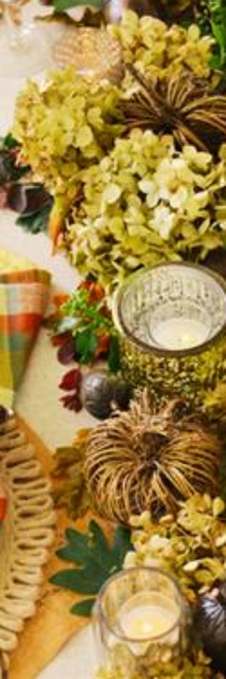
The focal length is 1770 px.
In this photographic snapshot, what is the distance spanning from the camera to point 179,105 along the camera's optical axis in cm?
147

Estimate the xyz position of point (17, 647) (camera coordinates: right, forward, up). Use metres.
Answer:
(-0.07, 1.26, -0.22)

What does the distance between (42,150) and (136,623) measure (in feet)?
1.51

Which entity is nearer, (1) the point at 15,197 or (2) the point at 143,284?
(2) the point at 143,284

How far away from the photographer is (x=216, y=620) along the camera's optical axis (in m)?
1.16

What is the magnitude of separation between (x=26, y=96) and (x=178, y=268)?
9.2 inches

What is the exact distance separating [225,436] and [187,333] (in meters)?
0.09

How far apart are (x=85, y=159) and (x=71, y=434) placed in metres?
0.23

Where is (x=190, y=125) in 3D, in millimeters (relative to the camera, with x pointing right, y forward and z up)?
(64, 1466, 177)

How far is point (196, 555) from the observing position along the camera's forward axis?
1.20m

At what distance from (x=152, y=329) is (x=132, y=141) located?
0.51 ft

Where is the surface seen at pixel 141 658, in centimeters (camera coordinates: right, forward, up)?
(2, 112, -20)

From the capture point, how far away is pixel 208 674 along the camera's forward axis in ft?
3.76

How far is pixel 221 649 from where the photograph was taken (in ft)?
3.81

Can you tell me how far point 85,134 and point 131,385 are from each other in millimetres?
220

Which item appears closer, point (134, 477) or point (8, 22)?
point (134, 477)

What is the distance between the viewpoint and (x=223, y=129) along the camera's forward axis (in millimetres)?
1461

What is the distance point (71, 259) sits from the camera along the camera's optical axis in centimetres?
144

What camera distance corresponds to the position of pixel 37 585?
1293 mm

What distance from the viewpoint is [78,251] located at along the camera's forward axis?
55.1 inches

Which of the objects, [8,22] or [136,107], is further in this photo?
[8,22]
